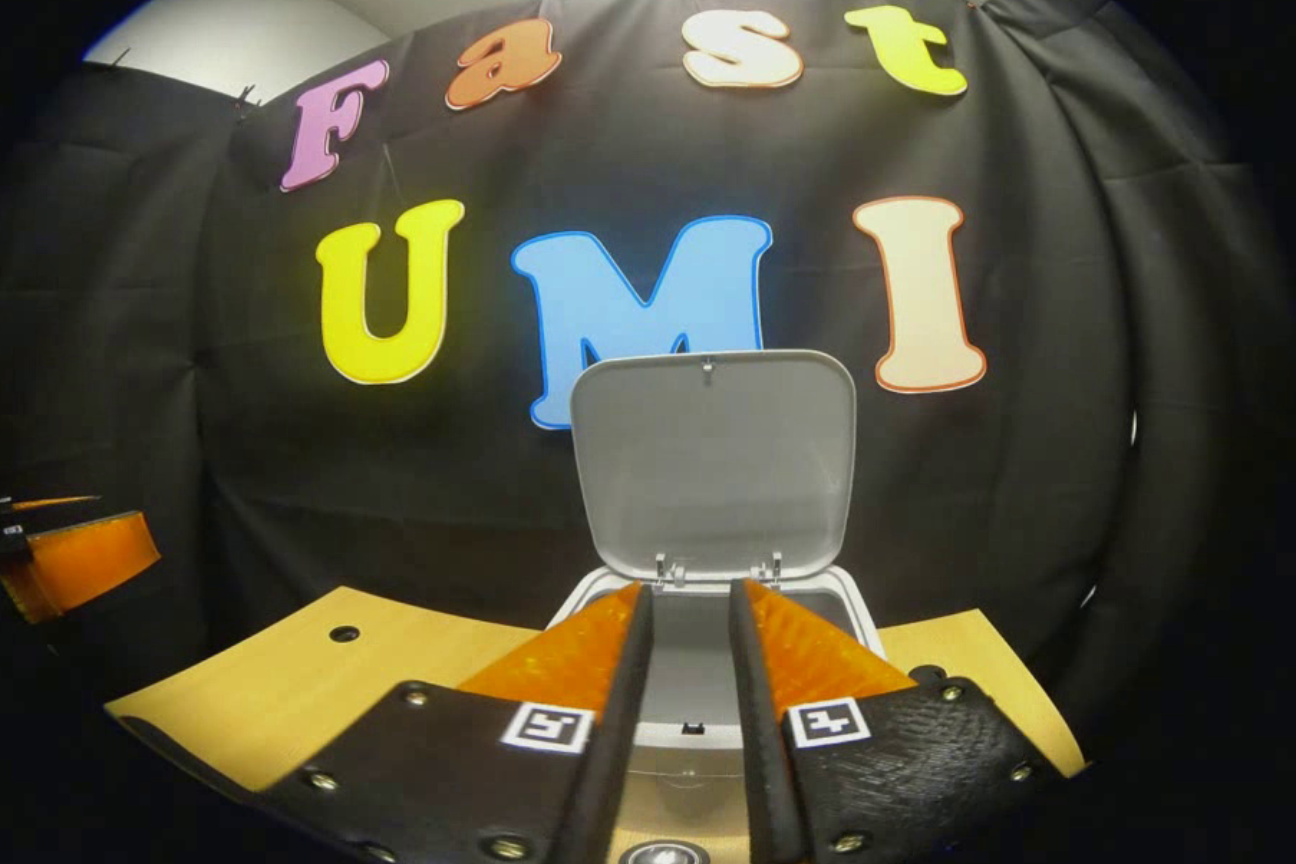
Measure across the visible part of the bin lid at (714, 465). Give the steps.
Real size ≈ 18.8 cm
Opposite edges: (578, 469), (852, 462)
Apparent size = √((852 − 578)² + (469 − 462)²) = 274 px
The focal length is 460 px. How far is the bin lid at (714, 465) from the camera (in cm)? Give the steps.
Distance = focal length × real size ÷ apparent size = 460 × 18.8 ÷ 274 = 31.6 cm
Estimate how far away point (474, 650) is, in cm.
47.1
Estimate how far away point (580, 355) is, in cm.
57.9
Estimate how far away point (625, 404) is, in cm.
29.5
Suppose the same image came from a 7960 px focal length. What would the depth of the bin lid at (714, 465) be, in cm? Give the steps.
Distance = focal length × real size ÷ apparent size = 7960 × 18.8 ÷ 274 = 546.2 cm
